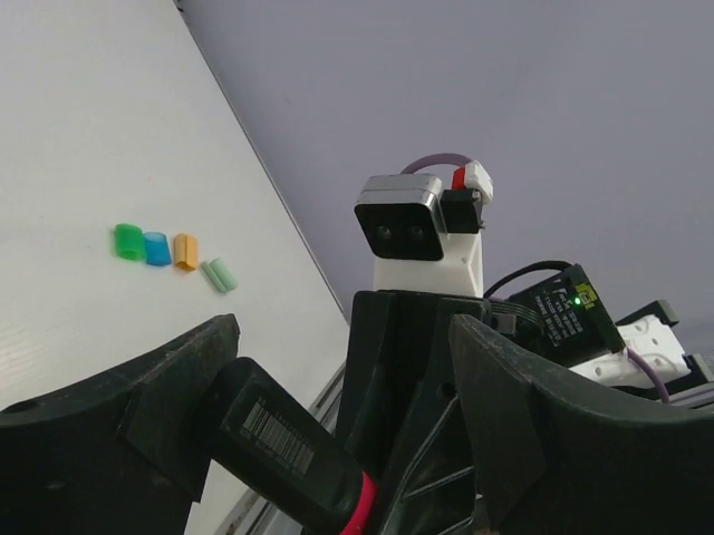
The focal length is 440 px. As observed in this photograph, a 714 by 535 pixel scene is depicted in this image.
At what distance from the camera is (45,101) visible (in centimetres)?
39.9

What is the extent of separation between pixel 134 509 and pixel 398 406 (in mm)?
139

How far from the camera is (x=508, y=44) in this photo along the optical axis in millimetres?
661

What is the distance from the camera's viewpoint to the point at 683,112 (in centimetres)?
61.1

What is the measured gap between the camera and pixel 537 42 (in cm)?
64.8

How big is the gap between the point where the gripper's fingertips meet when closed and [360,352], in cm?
6.5

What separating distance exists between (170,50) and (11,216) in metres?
0.43

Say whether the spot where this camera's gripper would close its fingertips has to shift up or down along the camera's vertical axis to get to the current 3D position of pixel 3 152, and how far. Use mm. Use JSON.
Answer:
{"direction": "up", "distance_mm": 113}

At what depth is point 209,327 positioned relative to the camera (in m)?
0.13

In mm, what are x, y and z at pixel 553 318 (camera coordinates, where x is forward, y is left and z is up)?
(253, -113, -26)

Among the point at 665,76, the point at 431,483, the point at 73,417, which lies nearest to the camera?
the point at 73,417

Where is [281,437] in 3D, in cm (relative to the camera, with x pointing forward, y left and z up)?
(12.0, 2.2, -4.5)

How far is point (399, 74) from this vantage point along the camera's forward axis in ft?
2.36

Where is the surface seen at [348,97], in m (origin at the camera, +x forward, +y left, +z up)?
(0.749, 0.020, 0.304)

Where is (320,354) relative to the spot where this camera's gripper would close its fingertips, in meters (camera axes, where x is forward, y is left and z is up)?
(0.489, 0.052, -0.102)

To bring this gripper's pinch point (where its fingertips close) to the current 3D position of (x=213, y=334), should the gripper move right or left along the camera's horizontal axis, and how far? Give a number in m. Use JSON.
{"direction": "left", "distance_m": 0.036}

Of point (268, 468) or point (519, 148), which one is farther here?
point (519, 148)

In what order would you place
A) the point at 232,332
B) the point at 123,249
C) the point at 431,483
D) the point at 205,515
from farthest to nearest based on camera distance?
the point at 123,249 > the point at 205,515 > the point at 431,483 > the point at 232,332

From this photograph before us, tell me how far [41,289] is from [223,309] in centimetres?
19.3

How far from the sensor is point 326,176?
79.0 centimetres

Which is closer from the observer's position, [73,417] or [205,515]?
[73,417]

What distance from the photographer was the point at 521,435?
84 millimetres

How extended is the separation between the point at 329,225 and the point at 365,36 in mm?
325

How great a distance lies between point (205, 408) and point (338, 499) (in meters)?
0.06

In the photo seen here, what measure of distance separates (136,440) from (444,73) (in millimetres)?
734

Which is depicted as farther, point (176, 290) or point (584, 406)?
point (176, 290)

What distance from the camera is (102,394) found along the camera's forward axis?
8.0 centimetres
